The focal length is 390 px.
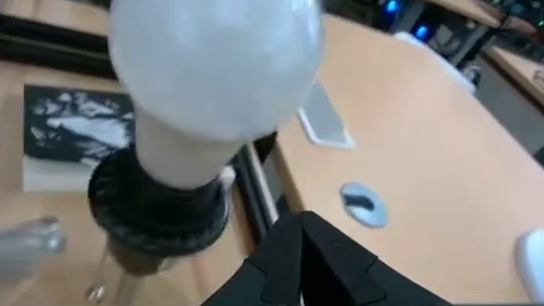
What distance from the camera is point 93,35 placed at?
52.9cm

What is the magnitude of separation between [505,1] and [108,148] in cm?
343.3

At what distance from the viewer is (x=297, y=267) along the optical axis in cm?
7.2

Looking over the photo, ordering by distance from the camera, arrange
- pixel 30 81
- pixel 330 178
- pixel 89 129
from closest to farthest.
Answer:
pixel 89 129 → pixel 30 81 → pixel 330 178

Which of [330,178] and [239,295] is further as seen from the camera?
[330,178]

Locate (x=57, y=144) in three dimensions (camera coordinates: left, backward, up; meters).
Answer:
(0.205, -0.371, 0.009)

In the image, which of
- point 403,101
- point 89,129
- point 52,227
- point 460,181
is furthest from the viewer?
point 403,101

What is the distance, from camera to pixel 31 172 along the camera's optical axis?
1.136 feet

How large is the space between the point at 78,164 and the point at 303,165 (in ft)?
0.933

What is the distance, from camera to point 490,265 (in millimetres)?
551

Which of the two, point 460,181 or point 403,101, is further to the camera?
point 403,101

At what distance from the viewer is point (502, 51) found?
1481mm

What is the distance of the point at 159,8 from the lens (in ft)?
0.409

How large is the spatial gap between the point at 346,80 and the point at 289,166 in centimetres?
35.7

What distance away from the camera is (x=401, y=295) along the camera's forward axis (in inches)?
2.42

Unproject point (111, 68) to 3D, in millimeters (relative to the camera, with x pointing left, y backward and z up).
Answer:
(204, -496, 107)

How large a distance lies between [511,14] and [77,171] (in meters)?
3.449

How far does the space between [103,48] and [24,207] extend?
0.865 ft

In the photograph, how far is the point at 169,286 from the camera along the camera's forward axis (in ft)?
1.105

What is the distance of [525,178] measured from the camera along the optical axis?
32.82 inches

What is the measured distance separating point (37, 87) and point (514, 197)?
0.807 meters

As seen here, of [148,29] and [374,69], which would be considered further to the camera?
[374,69]

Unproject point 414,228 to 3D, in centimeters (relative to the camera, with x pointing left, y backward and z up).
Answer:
(-19.9, -54.1, -10.6)
